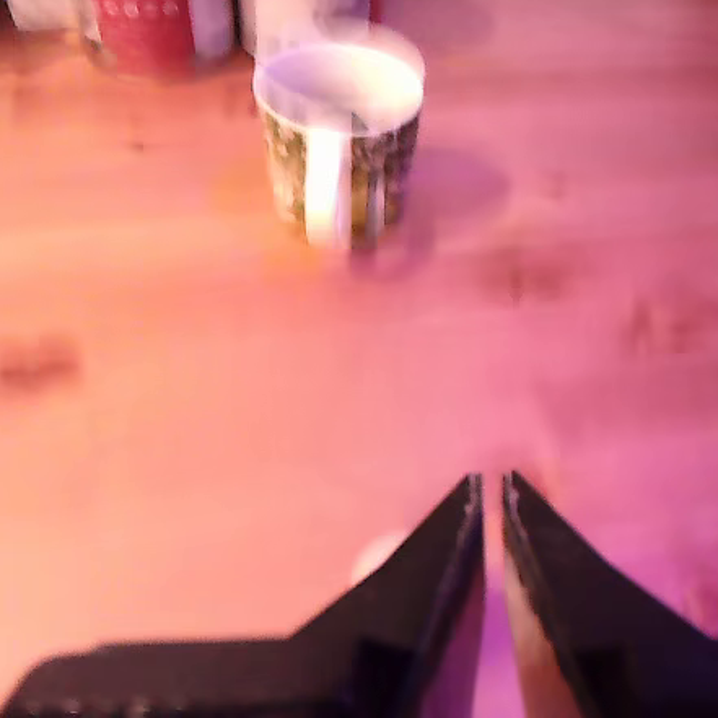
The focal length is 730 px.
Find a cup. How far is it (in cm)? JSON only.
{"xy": [337, 98], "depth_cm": 40.3}
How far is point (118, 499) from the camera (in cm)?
29.3
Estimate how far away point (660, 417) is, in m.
0.35
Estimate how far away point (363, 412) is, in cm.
33.3
